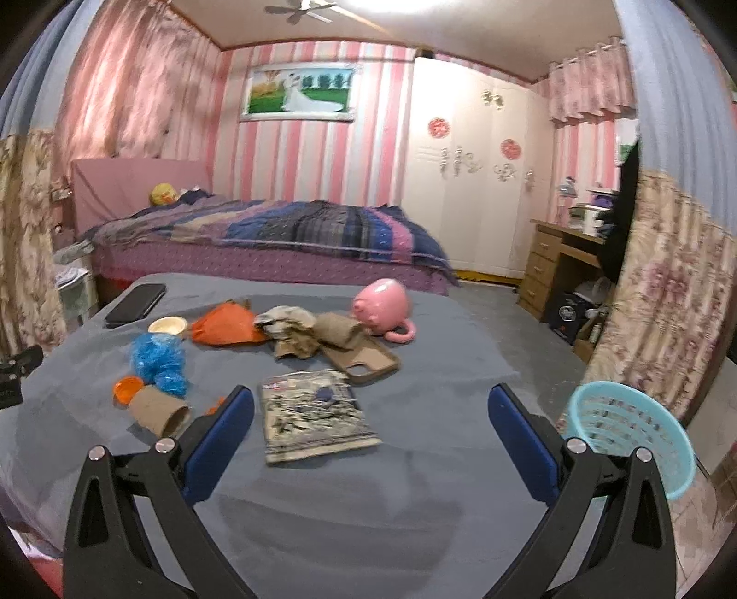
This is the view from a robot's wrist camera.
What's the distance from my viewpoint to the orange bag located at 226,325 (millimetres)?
From where the picture was taken, the orange bag located at 226,325 is about 349 mm away.

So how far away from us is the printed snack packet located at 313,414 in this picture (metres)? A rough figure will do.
Measured from the camera, the printed snack packet located at 313,414 is 0.24 m away.

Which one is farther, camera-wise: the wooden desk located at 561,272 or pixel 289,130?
Comparing the wooden desk located at 561,272 with pixel 289,130, the object at greater depth is pixel 289,130.

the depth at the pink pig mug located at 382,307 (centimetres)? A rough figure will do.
Relative to the camera, the pink pig mug located at 382,307 sits at a depth of 40 cm.

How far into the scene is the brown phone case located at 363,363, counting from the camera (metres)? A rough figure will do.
The brown phone case located at 363,363 appears at a camera distance of 0.35 m.

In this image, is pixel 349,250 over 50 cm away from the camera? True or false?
true

